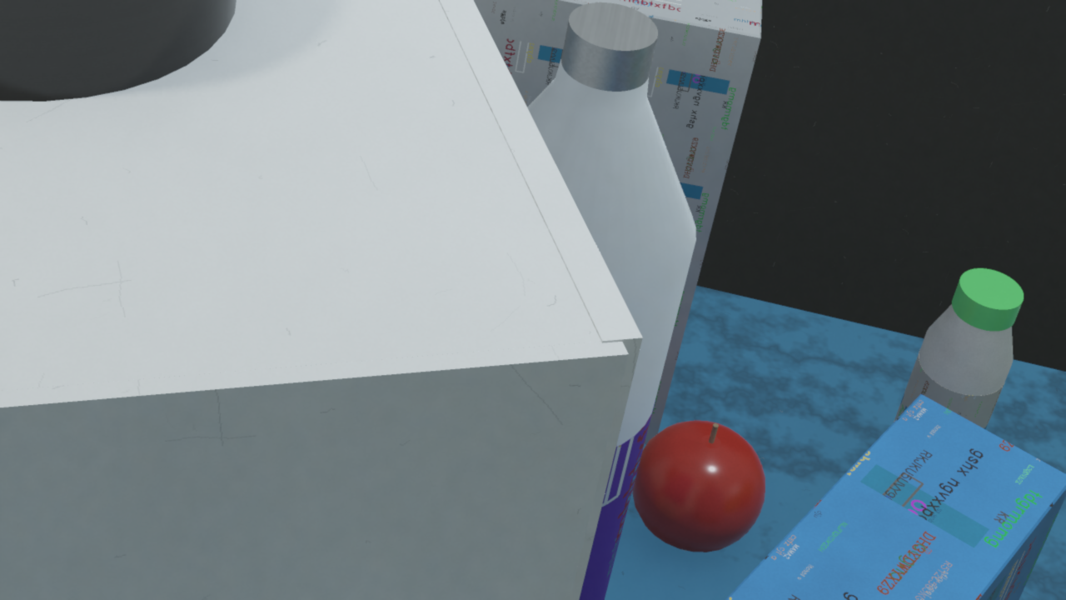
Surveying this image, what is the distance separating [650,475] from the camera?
869 mm

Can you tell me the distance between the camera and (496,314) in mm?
348

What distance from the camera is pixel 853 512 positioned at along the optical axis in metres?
0.656

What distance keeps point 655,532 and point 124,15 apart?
546mm

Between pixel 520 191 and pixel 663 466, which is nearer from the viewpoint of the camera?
pixel 520 191

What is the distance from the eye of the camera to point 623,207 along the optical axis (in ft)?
2.135

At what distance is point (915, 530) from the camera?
0.654m

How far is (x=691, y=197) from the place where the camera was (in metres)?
0.853

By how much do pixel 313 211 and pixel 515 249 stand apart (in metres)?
0.039

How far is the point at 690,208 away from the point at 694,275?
0.121 feet

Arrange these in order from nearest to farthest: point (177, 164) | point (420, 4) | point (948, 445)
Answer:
1. point (177, 164)
2. point (420, 4)
3. point (948, 445)

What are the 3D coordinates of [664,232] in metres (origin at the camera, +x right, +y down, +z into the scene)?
(0.045, -0.023, 0.663)

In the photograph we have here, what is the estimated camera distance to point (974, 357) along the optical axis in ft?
2.927

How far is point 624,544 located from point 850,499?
24.4 centimetres

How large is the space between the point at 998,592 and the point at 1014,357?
78.4 cm

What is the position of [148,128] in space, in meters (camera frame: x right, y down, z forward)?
(-0.075, -0.033, 0.376)

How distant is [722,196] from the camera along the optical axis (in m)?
1.385

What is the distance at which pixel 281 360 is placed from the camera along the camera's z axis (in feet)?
1.080

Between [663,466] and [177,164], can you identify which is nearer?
[177,164]

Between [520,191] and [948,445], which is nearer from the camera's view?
[520,191]

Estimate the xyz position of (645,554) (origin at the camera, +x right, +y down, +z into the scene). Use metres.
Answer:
(0.052, 0.117, 0.888)

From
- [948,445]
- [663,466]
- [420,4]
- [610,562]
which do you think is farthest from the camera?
[663,466]

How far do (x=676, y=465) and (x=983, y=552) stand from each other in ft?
0.754
